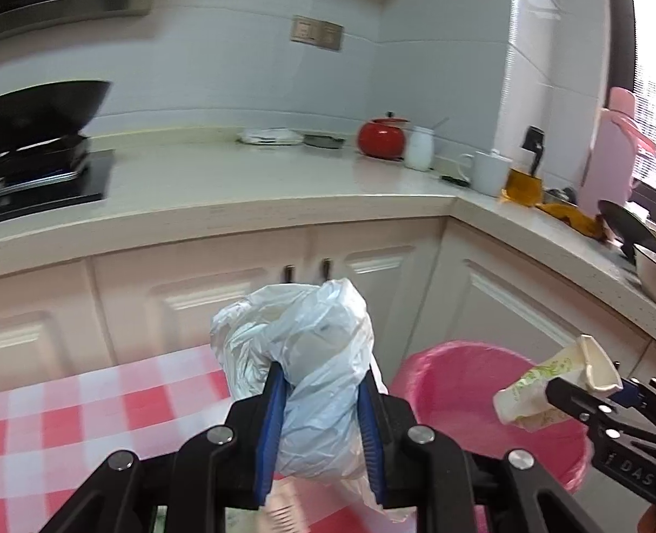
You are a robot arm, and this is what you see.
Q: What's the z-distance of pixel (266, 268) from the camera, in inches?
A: approximately 17.8 inches
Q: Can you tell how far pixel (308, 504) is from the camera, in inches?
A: approximately 9.8 inches
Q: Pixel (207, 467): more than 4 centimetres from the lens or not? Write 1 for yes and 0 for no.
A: 1
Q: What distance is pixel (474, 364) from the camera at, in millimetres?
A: approximately 400 millimetres
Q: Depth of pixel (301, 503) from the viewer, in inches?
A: approximately 9.8 inches
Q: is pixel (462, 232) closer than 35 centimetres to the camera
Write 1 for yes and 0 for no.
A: 0
